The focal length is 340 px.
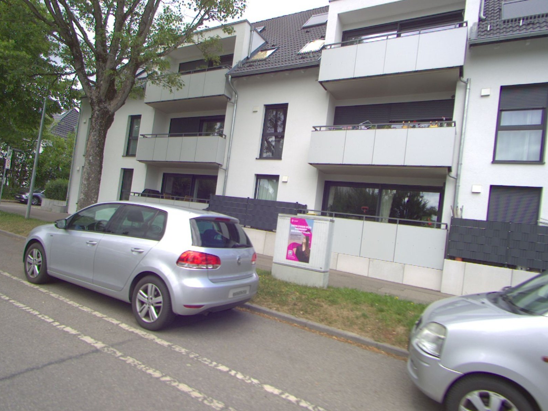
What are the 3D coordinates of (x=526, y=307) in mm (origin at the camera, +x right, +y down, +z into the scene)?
(2067, 806, 2875)

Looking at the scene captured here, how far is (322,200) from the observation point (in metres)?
13.2

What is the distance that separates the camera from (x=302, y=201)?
1279 centimetres

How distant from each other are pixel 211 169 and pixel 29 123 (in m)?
8.91

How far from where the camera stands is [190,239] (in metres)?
3.91

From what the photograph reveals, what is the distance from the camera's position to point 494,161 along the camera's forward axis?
33.7 ft

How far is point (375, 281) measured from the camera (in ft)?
31.8

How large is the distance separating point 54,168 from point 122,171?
63.5 ft

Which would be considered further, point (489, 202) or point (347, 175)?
point (347, 175)

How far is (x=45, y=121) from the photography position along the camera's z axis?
15.9 metres

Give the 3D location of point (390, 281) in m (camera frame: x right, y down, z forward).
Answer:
(3.42, 2.16, 10.17)

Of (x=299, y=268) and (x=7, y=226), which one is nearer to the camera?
(x=299, y=268)

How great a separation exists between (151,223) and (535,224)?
10.3 m

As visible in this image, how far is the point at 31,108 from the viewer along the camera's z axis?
51.1 feet

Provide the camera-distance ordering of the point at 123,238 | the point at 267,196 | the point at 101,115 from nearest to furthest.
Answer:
the point at 123,238
the point at 101,115
the point at 267,196

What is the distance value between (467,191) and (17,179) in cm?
3524

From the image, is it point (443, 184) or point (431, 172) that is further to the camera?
point (443, 184)

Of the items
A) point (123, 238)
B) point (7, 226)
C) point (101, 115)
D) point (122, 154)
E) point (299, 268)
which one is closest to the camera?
point (123, 238)

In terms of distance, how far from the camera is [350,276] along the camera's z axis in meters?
9.94

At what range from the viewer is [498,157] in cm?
1042

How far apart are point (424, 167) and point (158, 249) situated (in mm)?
8698

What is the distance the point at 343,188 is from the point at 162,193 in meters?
9.23

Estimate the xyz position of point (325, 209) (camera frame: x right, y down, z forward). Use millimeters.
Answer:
(1976, 147, 13263)
